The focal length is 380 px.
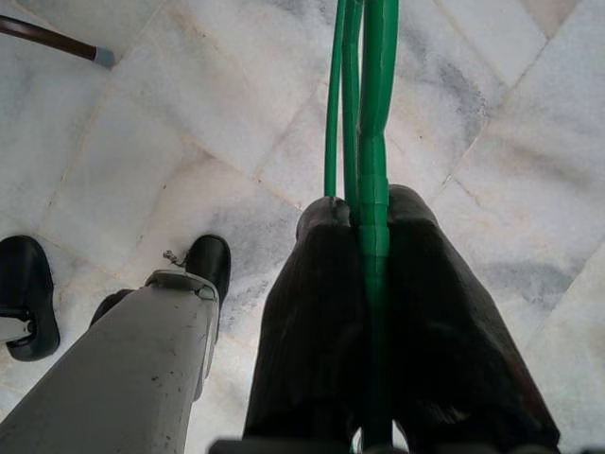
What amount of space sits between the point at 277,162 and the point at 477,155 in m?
0.349

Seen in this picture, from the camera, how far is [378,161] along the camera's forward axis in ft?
0.233

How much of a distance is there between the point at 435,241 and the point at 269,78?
0.598 m

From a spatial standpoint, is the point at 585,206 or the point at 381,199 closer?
the point at 381,199

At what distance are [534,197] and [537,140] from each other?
0.101m

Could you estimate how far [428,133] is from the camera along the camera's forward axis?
0.651 metres

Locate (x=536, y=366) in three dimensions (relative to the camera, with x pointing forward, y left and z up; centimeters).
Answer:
(72.2, -44.1, -27.8)

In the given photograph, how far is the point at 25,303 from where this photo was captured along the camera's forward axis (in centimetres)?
55.6

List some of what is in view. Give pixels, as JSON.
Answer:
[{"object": "green hanger", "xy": [376, 113]}]

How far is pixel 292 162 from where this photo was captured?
0.627m

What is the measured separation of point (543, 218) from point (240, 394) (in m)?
0.620

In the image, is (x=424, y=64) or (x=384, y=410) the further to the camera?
(x=424, y=64)

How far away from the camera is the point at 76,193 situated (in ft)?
1.940

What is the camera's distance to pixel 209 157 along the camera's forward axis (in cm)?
61.1

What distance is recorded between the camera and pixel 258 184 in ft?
2.048

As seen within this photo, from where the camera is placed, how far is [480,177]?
67.0cm

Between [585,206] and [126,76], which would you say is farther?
[585,206]

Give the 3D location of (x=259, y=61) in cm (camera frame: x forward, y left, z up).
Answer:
(61.0, 7.1, 25.3)
